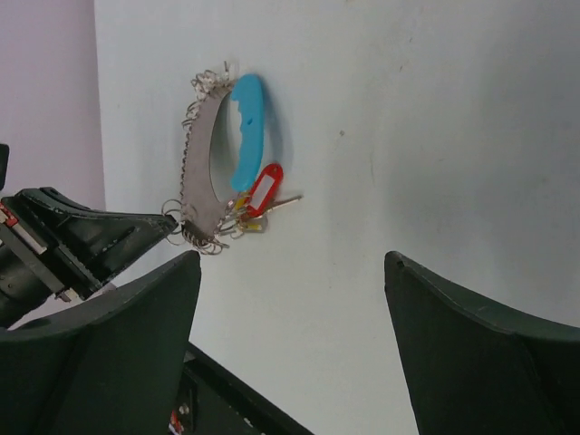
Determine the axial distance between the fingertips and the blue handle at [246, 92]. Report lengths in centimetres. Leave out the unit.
19.3

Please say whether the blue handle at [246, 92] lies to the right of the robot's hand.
No.

